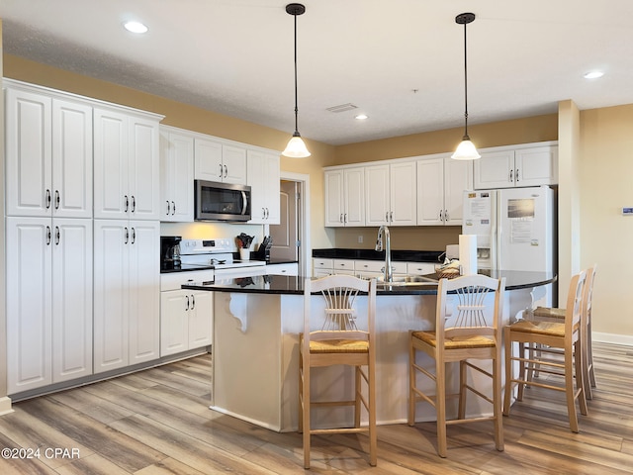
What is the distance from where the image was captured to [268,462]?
229cm

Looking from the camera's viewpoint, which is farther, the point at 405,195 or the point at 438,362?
the point at 405,195

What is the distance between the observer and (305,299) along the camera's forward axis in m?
2.25

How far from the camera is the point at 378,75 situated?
12.8 ft

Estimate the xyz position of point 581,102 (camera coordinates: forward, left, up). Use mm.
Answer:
(4648, -2869, 1464)

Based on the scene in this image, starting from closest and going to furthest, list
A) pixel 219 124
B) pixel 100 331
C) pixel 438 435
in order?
pixel 438 435 < pixel 100 331 < pixel 219 124

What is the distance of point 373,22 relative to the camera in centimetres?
292

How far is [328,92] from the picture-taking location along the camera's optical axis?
4.36 metres

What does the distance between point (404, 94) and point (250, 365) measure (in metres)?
3.13

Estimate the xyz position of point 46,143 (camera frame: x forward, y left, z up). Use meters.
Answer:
(3.20, 2.01, 0.70)

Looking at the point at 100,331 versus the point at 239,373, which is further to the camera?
the point at 100,331

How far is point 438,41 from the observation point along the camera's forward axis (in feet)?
10.5

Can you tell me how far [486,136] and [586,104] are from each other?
115 centimetres

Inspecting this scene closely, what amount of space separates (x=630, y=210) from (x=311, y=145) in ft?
13.5

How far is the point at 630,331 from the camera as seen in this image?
4738 millimetres

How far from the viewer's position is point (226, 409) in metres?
2.94

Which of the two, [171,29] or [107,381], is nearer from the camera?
[171,29]

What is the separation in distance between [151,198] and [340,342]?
94.6 inches

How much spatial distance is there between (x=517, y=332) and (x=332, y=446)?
4.63ft

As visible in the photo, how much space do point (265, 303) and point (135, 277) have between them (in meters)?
1.64

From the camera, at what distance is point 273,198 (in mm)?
5516

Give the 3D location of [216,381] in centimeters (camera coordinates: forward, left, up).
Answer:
(302, 71, -101)

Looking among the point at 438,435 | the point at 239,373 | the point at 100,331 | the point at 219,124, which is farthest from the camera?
the point at 219,124
